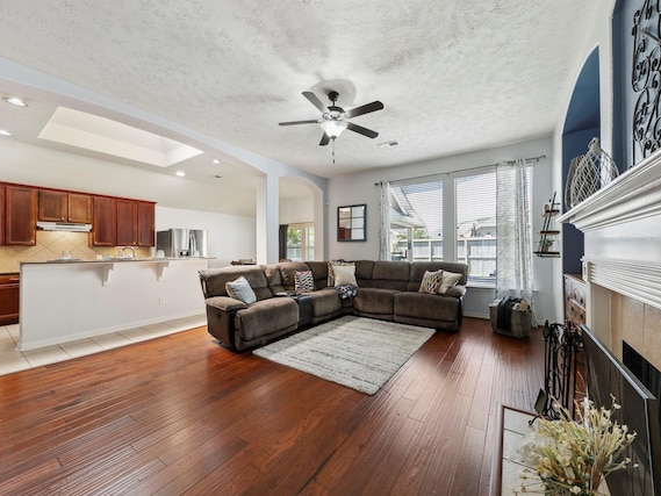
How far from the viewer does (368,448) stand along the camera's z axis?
166cm

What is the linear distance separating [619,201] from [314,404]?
7.12 ft

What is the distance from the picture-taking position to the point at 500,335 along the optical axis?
12.2 ft

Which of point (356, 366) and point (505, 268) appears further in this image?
point (505, 268)

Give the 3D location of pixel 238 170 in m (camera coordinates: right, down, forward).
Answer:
(-1.85, -1.58, 5.61)

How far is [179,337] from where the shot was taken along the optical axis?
378cm

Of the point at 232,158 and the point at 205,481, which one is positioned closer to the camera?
the point at 205,481

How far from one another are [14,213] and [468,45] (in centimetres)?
691

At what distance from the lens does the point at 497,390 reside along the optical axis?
228cm

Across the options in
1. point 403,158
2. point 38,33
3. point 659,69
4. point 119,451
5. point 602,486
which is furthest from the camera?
point 403,158

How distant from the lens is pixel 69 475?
1506 mm

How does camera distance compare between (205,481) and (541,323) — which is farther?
(541,323)

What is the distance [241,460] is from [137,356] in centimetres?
226

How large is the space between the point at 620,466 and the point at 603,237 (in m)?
1.15

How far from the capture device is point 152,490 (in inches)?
55.1

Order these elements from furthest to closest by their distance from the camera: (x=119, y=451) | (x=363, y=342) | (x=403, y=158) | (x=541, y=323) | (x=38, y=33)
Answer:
1. (x=403, y=158)
2. (x=541, y=323)
3. (x=363, y=342)
4. (x=38, y=33)
5. (x=119, y=451)

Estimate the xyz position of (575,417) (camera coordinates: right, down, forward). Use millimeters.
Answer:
(1790, 1236, 1974)

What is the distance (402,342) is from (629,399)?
2580 millimetres

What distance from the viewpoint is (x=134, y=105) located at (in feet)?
10.2

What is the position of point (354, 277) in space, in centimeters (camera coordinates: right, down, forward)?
(47, 55, 522)

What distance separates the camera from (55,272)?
352 cm

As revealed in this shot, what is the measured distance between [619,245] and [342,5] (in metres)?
2.13

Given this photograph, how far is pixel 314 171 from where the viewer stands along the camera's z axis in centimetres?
575
